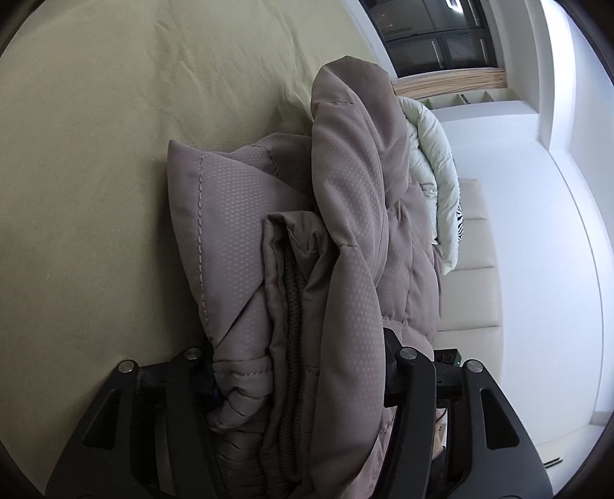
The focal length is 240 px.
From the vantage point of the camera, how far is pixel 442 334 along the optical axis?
1529 mm

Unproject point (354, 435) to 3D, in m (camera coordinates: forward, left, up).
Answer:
(0.057, -0.017, -0.060)

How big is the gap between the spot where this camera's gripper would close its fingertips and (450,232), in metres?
1.138

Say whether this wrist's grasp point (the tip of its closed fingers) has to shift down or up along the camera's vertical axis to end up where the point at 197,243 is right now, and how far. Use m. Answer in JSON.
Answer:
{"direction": "up", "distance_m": 0.037}

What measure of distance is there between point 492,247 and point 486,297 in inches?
19.92

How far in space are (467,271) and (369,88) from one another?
209.5 centimetres

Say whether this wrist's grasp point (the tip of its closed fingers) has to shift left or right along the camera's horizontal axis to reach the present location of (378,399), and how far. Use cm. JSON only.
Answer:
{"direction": "right", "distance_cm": 2.5}

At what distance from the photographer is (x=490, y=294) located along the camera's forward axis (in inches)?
59.15

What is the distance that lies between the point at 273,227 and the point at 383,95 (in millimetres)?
128

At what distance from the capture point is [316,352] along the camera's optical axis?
0.077 meters

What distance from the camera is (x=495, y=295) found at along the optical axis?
58.11 inches

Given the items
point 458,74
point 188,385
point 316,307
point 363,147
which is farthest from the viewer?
point 458,74

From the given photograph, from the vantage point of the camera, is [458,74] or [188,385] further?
[458,74]

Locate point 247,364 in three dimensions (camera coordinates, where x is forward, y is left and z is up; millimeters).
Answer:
(74, 19, -40)

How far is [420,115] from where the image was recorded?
984 mm

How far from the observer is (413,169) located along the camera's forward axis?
39.53 inches

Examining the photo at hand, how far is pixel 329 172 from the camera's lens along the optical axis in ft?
0.321

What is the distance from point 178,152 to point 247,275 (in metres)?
0.060

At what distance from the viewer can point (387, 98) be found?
13.5cm

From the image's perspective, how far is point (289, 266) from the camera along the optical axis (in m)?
0.092

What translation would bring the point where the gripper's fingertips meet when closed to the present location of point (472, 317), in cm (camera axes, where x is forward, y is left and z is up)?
(135.6, -136.3, -50.8)

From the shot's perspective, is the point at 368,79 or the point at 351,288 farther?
the point at 368,79

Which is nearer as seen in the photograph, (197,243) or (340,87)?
(197,243)

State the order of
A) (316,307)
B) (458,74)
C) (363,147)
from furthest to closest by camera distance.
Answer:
(458,74) → (363,147) → (316,307)

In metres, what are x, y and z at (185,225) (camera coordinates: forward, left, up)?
(0.081, 0.044, 0.009)

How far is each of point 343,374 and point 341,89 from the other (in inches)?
5.86
